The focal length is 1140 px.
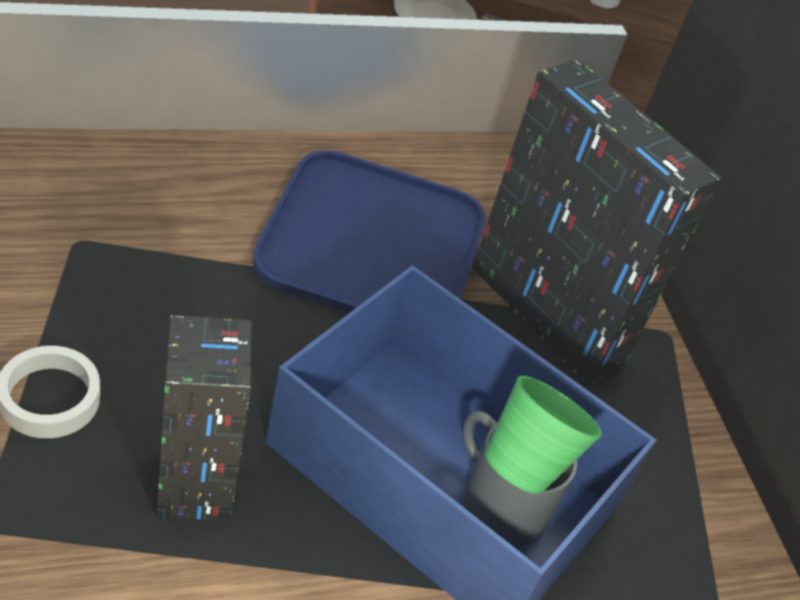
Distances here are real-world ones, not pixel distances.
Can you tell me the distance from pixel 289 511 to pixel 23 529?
0.790 feet

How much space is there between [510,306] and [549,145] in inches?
8.85

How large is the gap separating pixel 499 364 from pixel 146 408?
356mm

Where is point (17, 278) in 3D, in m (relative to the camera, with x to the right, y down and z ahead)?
(-0.408, -0.023, 1.214)

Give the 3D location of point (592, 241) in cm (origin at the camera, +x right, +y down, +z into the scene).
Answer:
(19.9, -6.0, 117.6)

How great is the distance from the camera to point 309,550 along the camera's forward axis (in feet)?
3.473

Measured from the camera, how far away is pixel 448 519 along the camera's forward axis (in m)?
0.994

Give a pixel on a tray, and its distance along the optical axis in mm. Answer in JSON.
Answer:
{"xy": [364, 231], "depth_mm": 1361}

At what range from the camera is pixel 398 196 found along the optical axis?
1415mm

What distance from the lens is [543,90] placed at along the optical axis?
1154 mm

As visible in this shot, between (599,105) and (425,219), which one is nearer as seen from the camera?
(599,105)

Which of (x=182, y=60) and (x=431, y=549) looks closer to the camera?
(x=431, y=549)

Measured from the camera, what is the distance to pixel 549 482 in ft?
3.332

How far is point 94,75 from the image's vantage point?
1341mm

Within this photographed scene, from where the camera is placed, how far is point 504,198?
1263 mm

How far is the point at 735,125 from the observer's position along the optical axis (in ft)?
4.567

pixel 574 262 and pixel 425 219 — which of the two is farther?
pixel 425 219

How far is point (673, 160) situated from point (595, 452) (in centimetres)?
29.5
